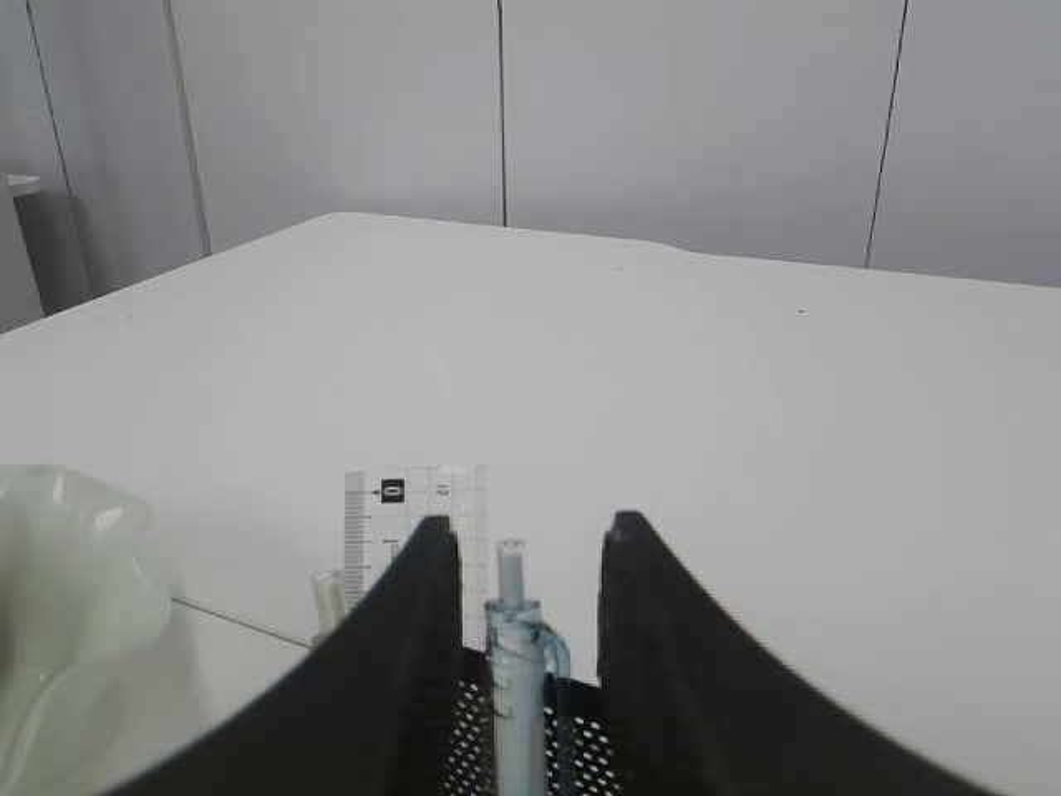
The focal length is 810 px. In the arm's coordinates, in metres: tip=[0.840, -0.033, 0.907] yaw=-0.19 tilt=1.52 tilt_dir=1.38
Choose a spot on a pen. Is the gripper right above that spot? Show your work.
Pen: at (516, 657)
Going straight down, the gripper lands: below the picture
Offset right in the picture: about -0.001 m
Offset up in the picture: about -0.010 m (measured in the arm's xy plane; from this camera angle, the point appears above the landing spot)
Picture right, in the arm's axes = (cos(yaw), sin(yaw)) = (cos(-0.19), sin(-0.19)) = (0.982, -0.189)
Picture up, in the arm's axes = (-sin(yaw), cos(yaw)) = (0.189, 0.982)
Move = offset right * picture right + offset up * picture up = -0.001 * (0.982, -0.189) + (-0.010) * (0.189, 0.982) = (-0.003, -0.010) m
New position = tip + move = (0.840, -0.033) + (-0.003, -0.010) = (0.837, -0.043) m
Distance to move = sqrt((-0.003)^2 + (-0.010)^2) = 0.010 m
Lined up (within 0.02 m)? 0.010 < 0.02, so yes
